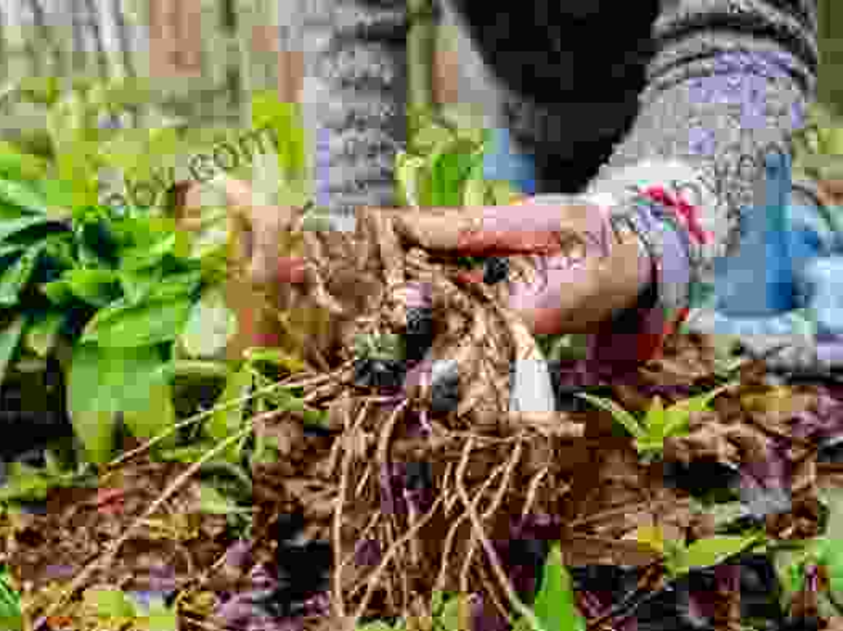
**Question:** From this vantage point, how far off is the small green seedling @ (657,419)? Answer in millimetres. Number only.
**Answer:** 888

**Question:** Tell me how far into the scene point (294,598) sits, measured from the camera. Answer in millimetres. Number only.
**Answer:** 915

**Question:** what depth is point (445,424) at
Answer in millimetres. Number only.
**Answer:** 782

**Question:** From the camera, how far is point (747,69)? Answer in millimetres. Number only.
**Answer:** 1020

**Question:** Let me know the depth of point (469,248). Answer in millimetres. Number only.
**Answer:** 812

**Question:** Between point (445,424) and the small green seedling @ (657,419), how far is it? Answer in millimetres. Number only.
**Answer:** 178

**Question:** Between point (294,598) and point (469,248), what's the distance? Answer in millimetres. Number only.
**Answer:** 260

